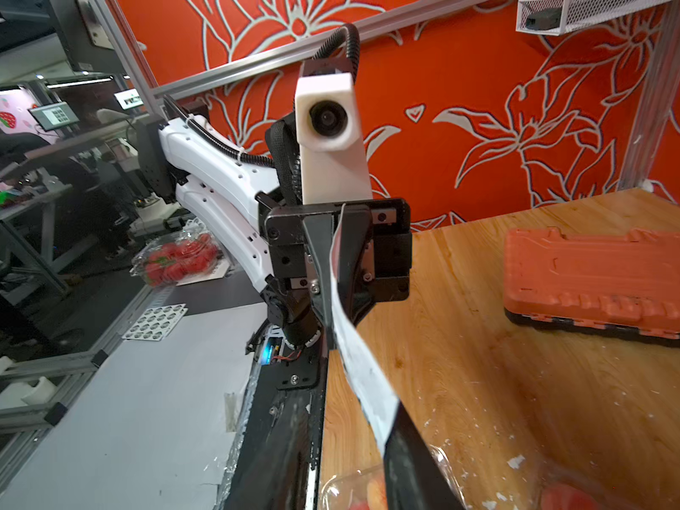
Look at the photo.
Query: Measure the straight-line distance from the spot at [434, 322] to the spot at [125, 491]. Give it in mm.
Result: 513 millimetres
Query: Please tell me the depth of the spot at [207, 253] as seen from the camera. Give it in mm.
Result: 823 millimetres
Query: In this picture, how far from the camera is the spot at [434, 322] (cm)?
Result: 49.9 centimetres
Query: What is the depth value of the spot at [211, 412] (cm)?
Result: 47.1 centimetres
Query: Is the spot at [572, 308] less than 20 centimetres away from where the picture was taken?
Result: no
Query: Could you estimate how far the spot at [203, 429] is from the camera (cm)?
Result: 45.2 centimetres
